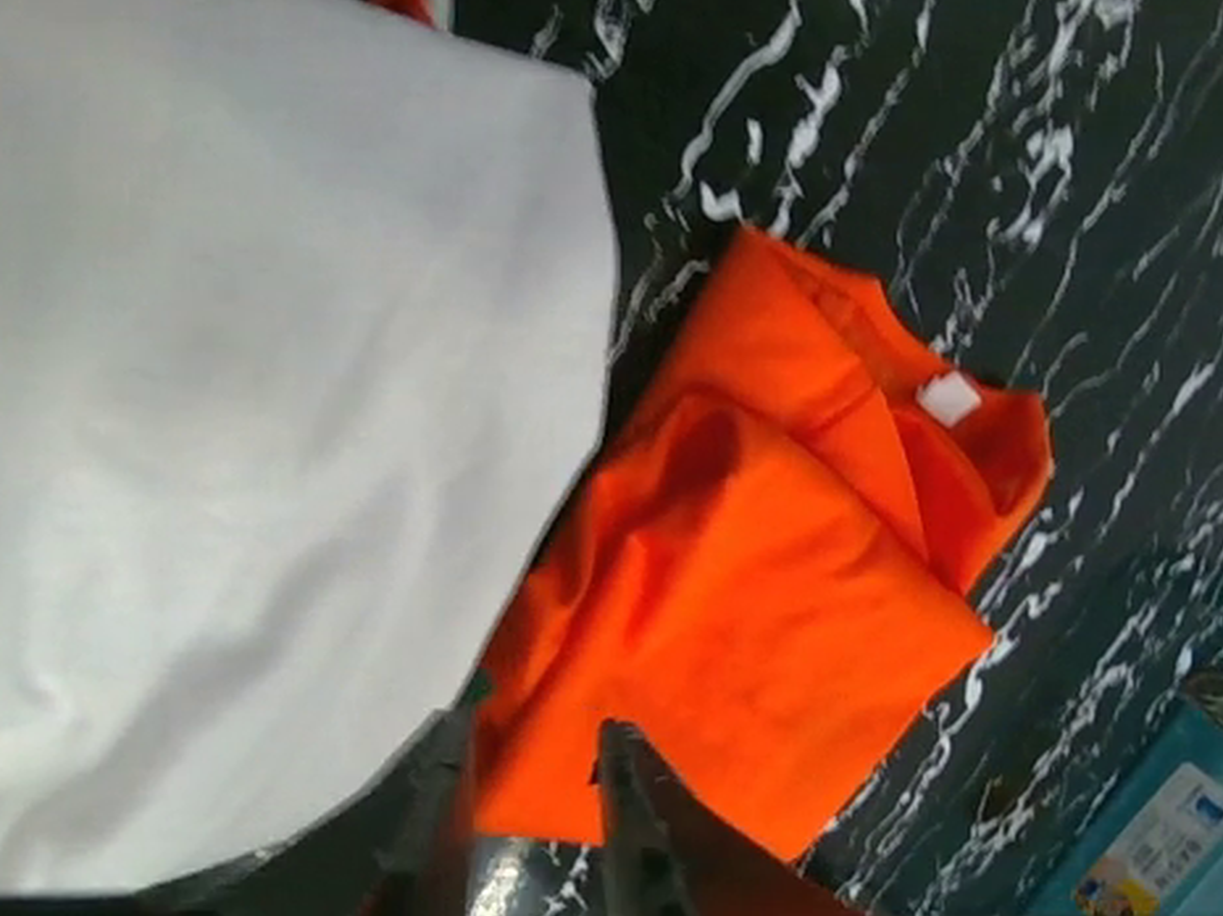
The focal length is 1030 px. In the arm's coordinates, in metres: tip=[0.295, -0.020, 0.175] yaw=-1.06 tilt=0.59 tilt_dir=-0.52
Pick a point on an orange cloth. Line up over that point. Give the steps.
Orange cloth: pixel (745, 590)
Where the gripper would land: (239, 367)
Gap right in the picture ≈ 0.154 m
Gap up in the picture ≈ -0.097 m
Picture right, in the arm's axes = (cos(yaw), sin(yaw)) = (cos(-1.06), sin(-1.06)) = (0.489, -0.872)
Picture up, in the arm's axes = (-sin(yaw), cos(yaw)) = (0.872, 0.489)
Move = gap right × picture right + gap up × picture up = 0.154 × (0.489, -0.872) + (-0.097) × (0.872, 0.489) = (-0.009, -0.182) m
New position = tip + move = (0.295, -0.020) + (-0.009, -0.182) = (0.286, -0.202) m
Distance to move = √((-0.009)² + (-0.182)²) = 0.182 m
Already lined up (within 0.02 m)? 0.182 ≥ 0.02, so no
